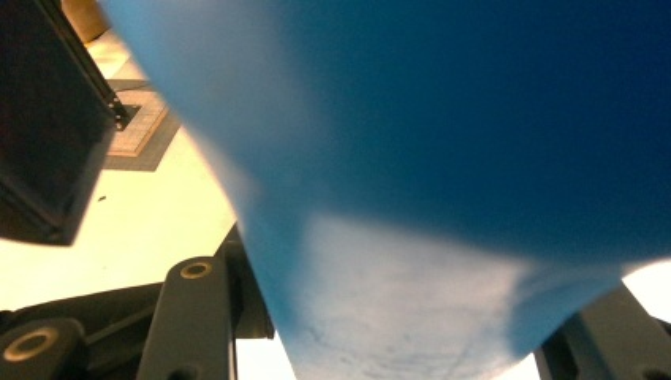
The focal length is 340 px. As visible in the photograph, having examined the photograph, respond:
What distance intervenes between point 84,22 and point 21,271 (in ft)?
6.094

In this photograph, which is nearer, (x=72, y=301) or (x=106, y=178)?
(x=72, y=301)

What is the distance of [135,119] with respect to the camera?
1.552 meters

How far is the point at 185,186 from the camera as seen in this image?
1.286 m

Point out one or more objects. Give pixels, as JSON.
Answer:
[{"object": "blue wall", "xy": [443, 159]}]

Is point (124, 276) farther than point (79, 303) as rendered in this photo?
Yes

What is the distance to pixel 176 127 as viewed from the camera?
151.2 centimetres

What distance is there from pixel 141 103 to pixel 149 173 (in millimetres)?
497

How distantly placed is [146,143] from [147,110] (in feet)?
0.790

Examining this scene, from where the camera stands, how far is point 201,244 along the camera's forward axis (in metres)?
1.110

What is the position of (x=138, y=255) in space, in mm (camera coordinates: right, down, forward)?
(-622, 206, 1086)

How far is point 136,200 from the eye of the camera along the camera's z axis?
1249 millimetres

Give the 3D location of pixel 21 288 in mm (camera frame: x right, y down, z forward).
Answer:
(-943, 296, 1029)

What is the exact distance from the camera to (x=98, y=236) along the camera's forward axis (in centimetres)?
114.4

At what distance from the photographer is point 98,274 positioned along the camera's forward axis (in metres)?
1.050

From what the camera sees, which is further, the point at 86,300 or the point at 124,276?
the point at 124,276

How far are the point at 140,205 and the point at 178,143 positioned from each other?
0.332m

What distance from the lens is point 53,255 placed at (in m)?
1.101
